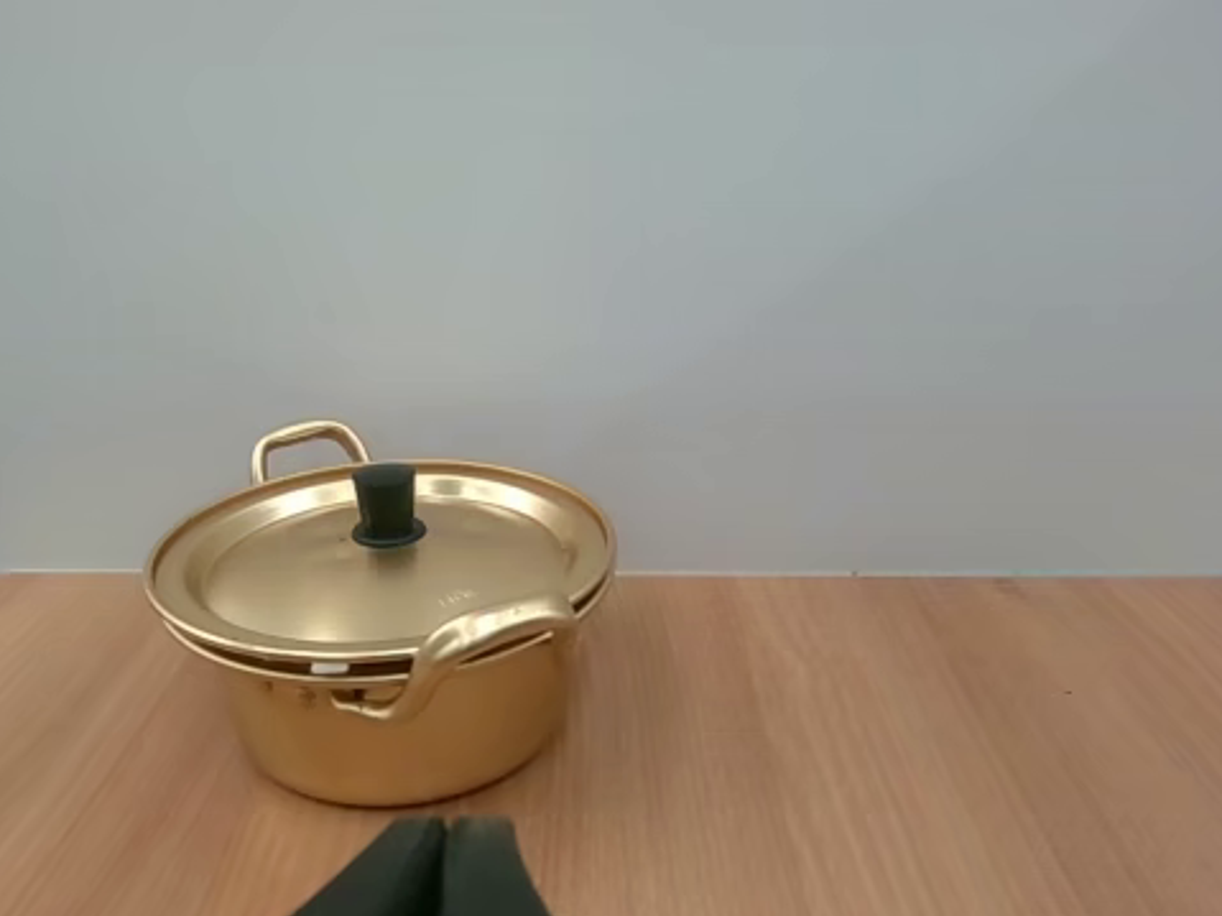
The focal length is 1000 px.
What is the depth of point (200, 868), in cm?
32.7
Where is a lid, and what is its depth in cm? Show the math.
Position in the image: (376, 549)
Endpoints: (145, 571), (614, 551)
Size in the image = sqrt((614 - 145)**2 + (571 - 551)**2) = 469 px
Physical size ~ 16.6 cm
Distance from the camera = focal length * physical size / size in the image = 1000 * 16.6 / 469 = 35.4 cm
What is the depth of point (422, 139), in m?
0.407
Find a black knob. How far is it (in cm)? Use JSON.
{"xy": [386, 501], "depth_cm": 35.5}
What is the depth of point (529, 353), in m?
0.452
